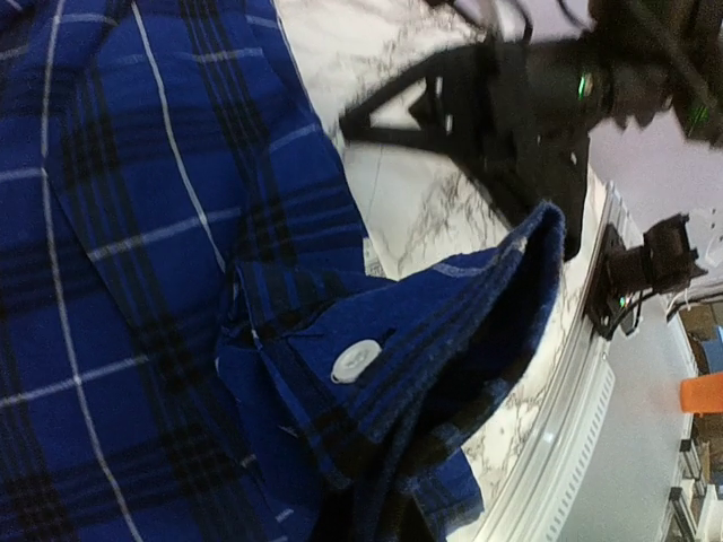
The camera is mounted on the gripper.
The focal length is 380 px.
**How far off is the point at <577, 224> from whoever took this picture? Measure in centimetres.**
36.9 centimetres

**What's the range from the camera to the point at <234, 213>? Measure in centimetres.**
22.6 centimetres

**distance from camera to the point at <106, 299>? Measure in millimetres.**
179 millimetres

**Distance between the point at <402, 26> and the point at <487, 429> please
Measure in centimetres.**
43.9 centimetres

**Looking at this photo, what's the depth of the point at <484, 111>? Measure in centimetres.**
17.1 centimetres

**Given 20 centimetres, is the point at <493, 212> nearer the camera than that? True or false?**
false

